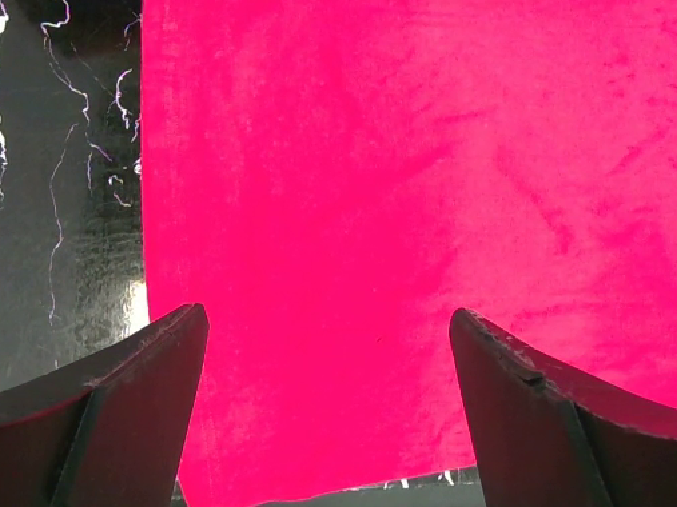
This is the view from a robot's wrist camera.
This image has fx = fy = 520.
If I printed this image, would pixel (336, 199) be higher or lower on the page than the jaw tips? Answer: higher
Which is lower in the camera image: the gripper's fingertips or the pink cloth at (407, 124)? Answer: the gripper's fingertips
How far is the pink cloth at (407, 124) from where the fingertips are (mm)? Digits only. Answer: 261
